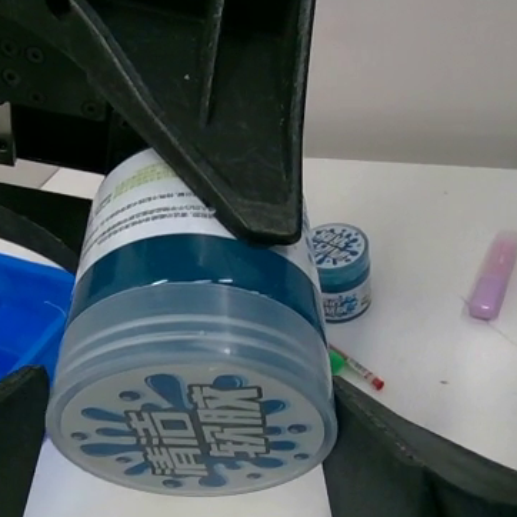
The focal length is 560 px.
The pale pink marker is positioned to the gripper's right.
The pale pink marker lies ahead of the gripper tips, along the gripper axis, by 10 inches.
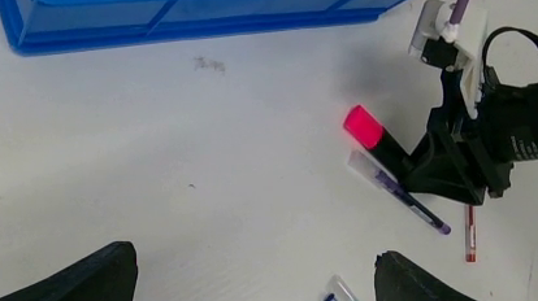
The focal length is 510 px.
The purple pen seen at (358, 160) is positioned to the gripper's right.
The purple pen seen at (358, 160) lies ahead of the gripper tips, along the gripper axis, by 9 inches.
